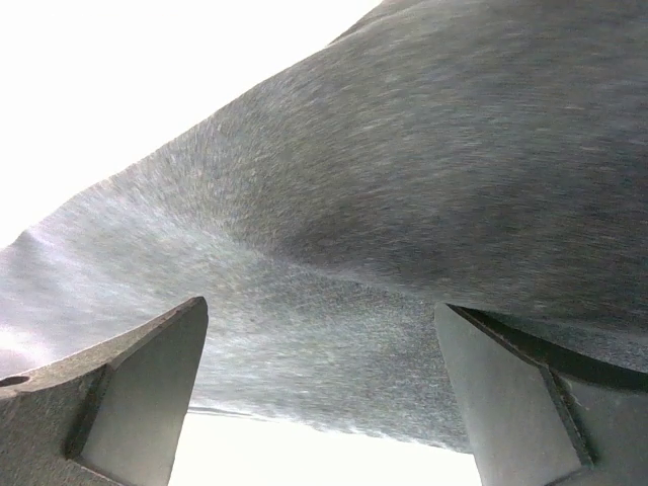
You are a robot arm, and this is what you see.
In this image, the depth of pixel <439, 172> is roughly 105 mm.
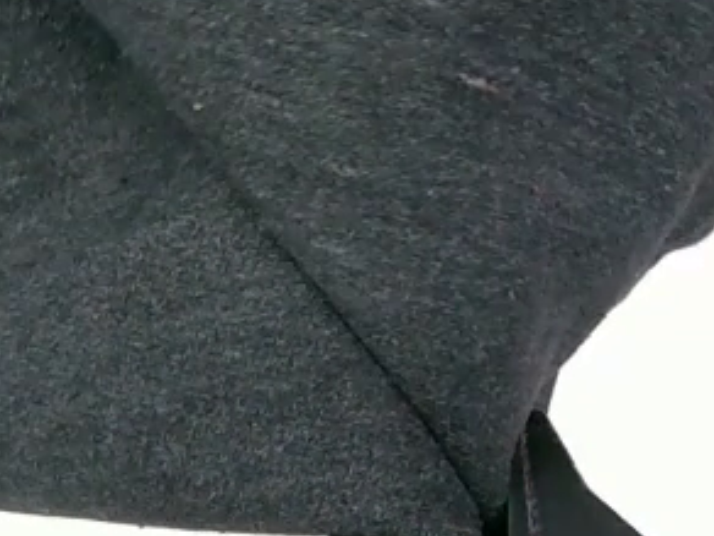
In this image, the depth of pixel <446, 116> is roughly 123 mm.
